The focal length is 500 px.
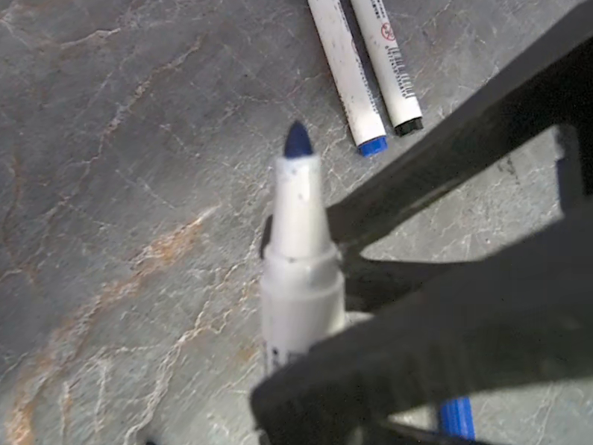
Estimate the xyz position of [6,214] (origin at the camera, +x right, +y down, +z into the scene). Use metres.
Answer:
(-0.103, -0.003, 0.179)

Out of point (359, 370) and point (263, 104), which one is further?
point (263, 104)

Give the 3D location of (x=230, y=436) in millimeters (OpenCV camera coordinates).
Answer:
(-25, 76, 197)

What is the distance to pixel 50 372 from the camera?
0.18 meters

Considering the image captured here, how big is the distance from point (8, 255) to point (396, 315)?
6.29 inches

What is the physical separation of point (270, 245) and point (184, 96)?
0.476 ft

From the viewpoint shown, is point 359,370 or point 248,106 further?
point 248,106

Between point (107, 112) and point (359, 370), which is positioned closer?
point (359, 370)

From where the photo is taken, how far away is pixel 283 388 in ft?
0.23

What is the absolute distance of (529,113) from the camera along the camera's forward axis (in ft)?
0.29

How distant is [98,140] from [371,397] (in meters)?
0.16

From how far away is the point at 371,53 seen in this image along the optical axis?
235 mm

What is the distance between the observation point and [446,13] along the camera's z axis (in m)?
0.27

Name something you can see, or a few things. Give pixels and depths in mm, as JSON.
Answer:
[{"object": "held pen", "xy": [297, 234], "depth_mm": 77}]

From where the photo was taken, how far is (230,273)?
0.20 metres

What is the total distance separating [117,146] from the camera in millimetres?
195

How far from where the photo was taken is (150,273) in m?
0.19
